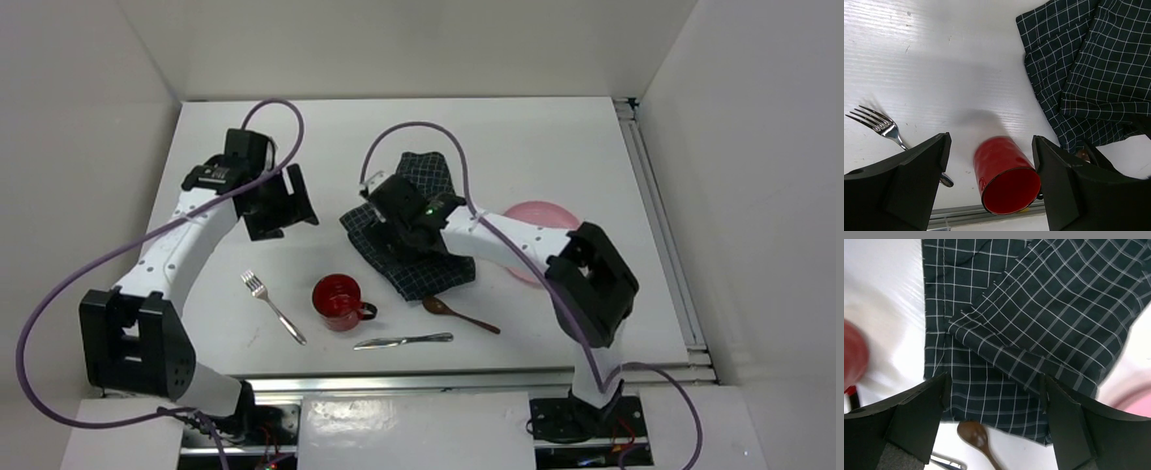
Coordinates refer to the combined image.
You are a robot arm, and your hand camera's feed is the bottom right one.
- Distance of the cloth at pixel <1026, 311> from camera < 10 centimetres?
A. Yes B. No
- B
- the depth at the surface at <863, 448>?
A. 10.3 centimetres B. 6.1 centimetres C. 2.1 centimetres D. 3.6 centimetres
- B
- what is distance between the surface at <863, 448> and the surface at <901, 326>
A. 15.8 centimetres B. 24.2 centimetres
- A
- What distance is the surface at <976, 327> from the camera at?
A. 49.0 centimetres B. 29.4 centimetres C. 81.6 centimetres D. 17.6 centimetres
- D
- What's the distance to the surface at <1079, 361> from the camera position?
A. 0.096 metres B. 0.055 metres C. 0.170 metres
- C
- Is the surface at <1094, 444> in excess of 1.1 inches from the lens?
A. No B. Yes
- B
